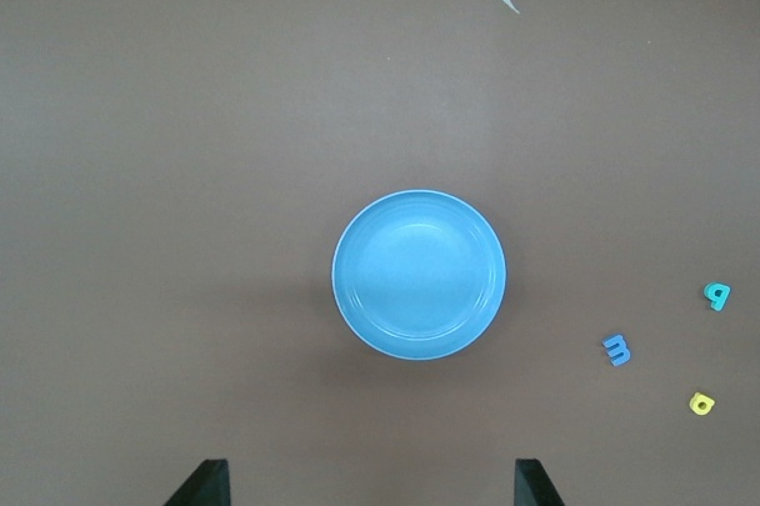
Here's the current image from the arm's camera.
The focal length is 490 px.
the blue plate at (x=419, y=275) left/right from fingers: 2.8cm to the right
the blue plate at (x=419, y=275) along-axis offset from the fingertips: 41.1cm
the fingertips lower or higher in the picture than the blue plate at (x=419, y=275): Lower
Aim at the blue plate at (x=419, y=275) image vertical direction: Up
